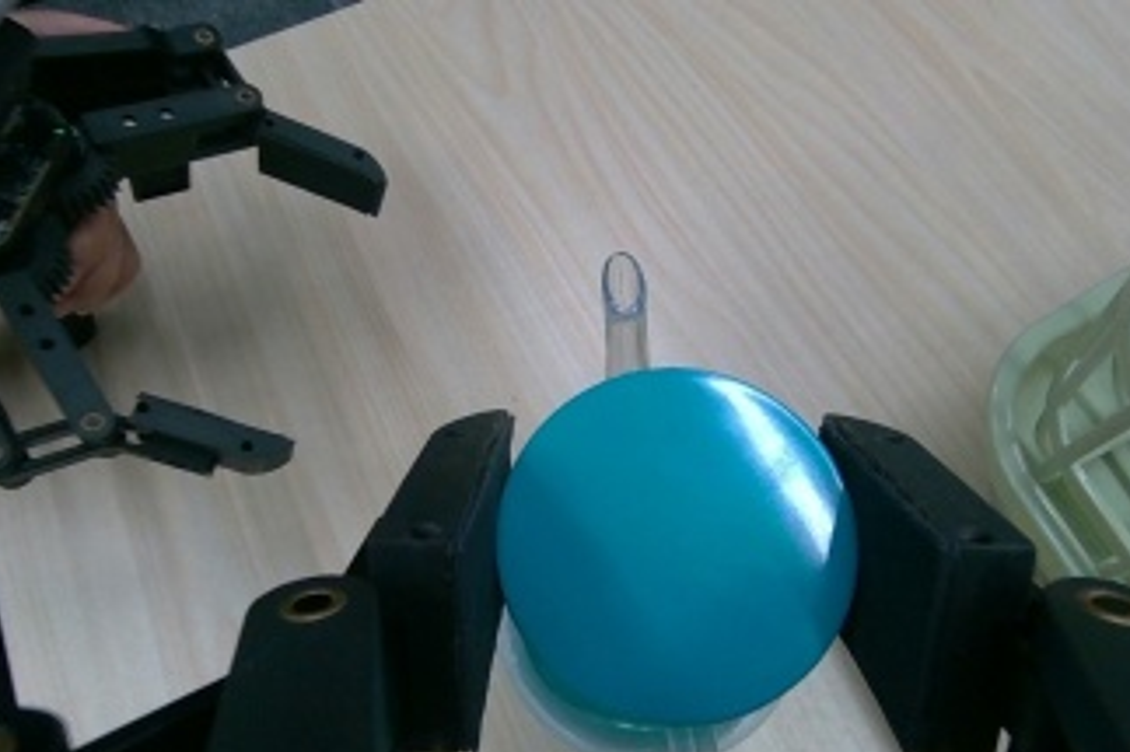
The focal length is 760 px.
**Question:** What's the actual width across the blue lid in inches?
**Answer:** approx. 1.5 in

